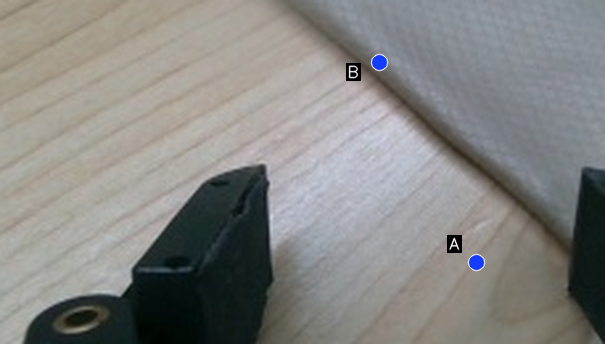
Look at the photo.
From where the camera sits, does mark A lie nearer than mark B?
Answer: yes
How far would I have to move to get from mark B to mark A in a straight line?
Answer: Around 51 mm, point to point.
